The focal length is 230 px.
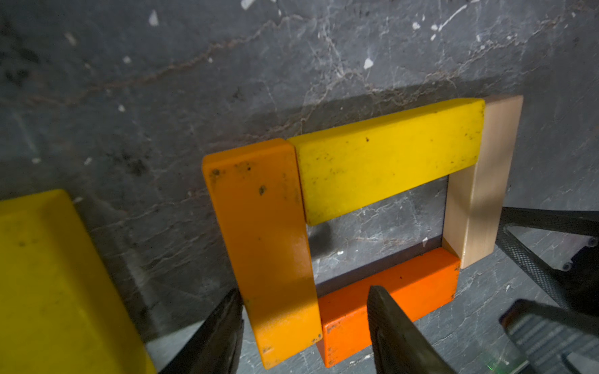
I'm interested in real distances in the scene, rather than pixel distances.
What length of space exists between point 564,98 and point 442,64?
122 mm

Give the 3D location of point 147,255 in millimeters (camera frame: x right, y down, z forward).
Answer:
(-52, 22, 80)

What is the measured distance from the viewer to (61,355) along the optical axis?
0.067m

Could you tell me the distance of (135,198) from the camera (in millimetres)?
73

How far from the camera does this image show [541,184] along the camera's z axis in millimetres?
167

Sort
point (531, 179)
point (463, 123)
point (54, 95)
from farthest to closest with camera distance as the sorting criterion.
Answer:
point (531, 179) > point (463, 123) > point (54, 95)

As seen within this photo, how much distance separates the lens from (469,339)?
0.660ft

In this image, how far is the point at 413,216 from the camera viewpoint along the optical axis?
0.408 feet

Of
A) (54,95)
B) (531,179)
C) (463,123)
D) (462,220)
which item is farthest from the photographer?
(531,179)

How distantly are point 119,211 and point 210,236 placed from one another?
1.13 inches

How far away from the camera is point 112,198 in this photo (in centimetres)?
7.1

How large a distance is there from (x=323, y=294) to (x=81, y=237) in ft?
0.321

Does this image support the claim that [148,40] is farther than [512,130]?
No

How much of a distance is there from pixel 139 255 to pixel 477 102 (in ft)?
0.472

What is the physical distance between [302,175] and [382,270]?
0.280ft

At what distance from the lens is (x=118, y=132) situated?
0.067 metres

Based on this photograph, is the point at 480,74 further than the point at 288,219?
Yes

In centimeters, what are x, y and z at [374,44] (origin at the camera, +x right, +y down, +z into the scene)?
(2.9, -5.2, 8.5)

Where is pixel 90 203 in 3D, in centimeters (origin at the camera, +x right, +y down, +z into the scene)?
(-6.2, 0.5, 7.0)

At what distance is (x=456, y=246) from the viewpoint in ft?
0.430

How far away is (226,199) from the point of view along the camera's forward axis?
2.75 inches

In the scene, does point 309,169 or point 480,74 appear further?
point 480,74

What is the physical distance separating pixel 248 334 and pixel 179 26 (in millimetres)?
116
